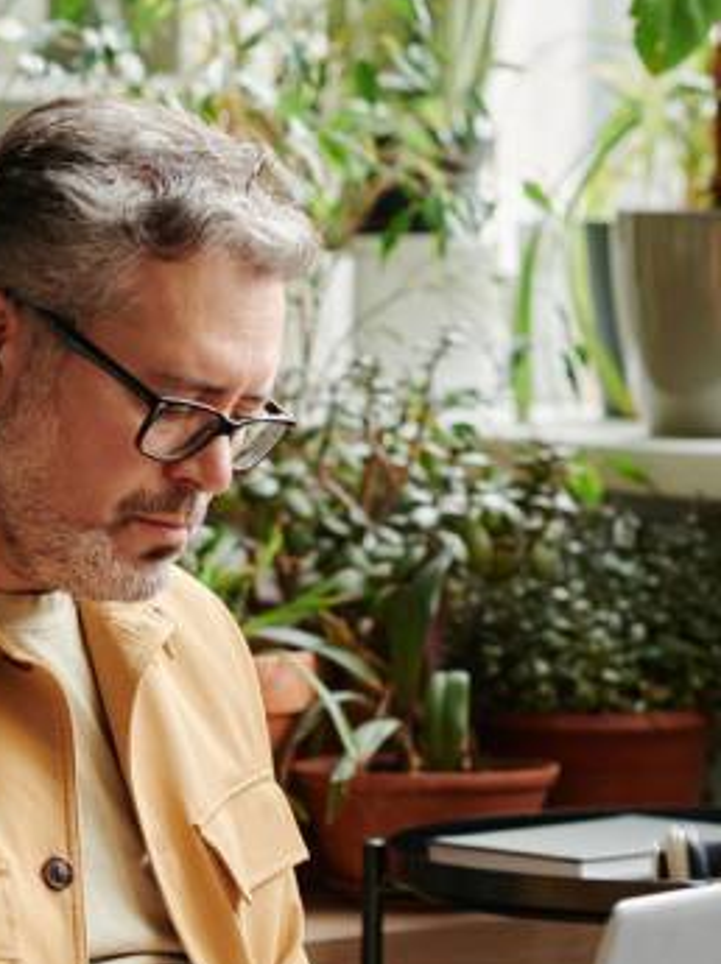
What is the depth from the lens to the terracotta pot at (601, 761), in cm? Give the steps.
Edge pixels: (488, 751), (710, 748)
Actual span across the view ≈ 24.5 cm
Span in pixels = √((710 − 488)² + (751 − 748)²) = 222 px
Focal length ≈ 3160 px
Distance from the camera = focal length × actual span ÷ span in pixels = 3160 × 24.5 ÷ 222 = 348.7 cm
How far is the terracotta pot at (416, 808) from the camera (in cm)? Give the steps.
Edge pixels: (292, 773), (556, 781)
Actual span across the view ≈ 27.6 cm
Span in pixels = √((556 − 292)² + (781 − 773)²) = 264 px
Distance from the camera = focal length × actual span ÷ span in pixels = 3160 × 27.6 ÷ 264 = 330.4 cm
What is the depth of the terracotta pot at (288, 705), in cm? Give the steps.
Edge pixels: (259, 652), (278, 751)
Actual span across the view ≈ 10.5 cm
Span in pixels = √((278 − 259)² + (751 − 652)²) = 101 px
Distance from the camera = focal length × actual span ÷ span in pixels = 3160 × 10.5 ÷ 101 = 328.5 cm
